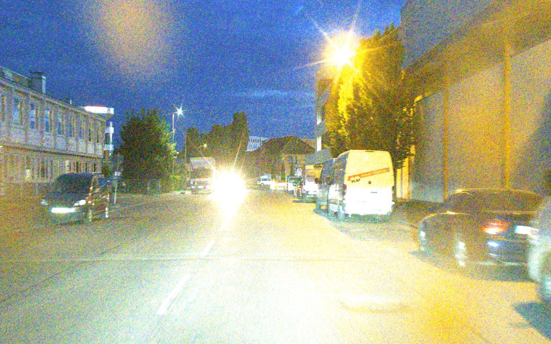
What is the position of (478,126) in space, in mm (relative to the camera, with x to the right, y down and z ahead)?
(8905, -1905, 29380)

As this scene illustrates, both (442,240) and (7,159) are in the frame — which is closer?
(442,240)

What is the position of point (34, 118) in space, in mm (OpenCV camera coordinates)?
(-16464, -3481, 45549)

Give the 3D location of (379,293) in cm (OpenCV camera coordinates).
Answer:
(140, 156, 896)

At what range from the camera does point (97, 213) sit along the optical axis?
25281 millimetres

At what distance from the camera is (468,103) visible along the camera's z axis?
101 ft

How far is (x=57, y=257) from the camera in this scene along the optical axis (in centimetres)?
1306

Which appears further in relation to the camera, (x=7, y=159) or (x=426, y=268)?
(x=7, y=159)

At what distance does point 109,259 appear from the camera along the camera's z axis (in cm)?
1266

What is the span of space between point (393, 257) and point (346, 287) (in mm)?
4259

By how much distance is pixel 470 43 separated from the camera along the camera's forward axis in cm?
2955

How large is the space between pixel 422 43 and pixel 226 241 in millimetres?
46663

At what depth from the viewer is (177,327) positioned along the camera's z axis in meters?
6.72

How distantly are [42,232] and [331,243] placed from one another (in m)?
9.03

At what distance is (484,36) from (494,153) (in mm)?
4840

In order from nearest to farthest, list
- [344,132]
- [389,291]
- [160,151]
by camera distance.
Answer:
1. [389,291]
2. [344,132]
3. [160,151]

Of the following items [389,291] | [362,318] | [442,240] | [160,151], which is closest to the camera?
[362,318]

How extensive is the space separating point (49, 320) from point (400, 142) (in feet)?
110

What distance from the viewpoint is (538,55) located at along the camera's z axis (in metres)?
23.2

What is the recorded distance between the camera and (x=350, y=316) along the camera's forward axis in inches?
290

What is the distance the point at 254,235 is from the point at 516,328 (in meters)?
11.5

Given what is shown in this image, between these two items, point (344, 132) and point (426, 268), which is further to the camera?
point (344, 132)

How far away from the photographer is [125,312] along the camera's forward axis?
7.46 metres
